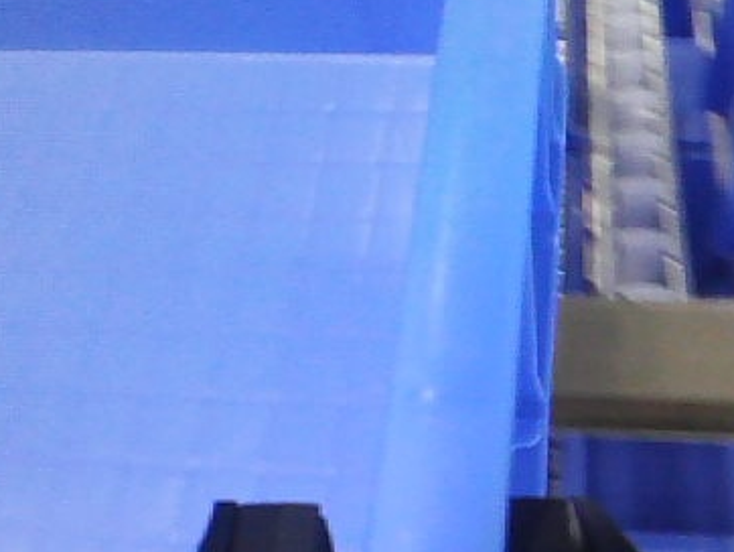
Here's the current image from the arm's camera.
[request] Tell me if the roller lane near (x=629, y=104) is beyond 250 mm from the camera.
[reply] yes
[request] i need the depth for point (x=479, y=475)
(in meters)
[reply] 0.113 m
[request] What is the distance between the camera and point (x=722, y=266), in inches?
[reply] 16.6 in
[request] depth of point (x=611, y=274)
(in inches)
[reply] 16.4 in
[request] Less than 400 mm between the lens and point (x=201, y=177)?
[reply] yes
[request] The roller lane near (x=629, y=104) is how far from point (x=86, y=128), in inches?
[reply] 11.1 in
